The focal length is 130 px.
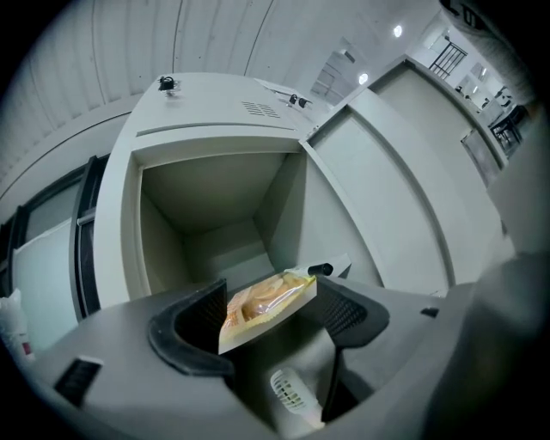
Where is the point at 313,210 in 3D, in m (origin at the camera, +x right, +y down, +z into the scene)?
(0.078, -0.018, 0.255)

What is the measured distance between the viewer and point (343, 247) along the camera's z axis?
212mm

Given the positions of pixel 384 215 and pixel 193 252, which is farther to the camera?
pixel 193 252

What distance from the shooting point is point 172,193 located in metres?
0.205

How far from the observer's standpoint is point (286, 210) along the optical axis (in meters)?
0.336

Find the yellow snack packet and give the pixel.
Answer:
(265,300)

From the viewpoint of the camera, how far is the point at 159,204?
0.688 feet

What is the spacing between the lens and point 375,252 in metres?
0.145

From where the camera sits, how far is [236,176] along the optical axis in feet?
0.846

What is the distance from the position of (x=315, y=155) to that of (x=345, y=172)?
0.053 metres

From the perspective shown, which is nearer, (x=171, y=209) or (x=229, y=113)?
(x=229, y=113)

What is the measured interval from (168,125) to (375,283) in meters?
0.378

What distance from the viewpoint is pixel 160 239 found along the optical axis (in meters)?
0.196

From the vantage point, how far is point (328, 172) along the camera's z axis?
0.180 meters

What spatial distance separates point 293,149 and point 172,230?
0.360 m

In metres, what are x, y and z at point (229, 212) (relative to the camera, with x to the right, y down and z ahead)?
(-0.147, -0.021, 0.404)

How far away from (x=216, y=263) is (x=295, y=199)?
1.196 ft
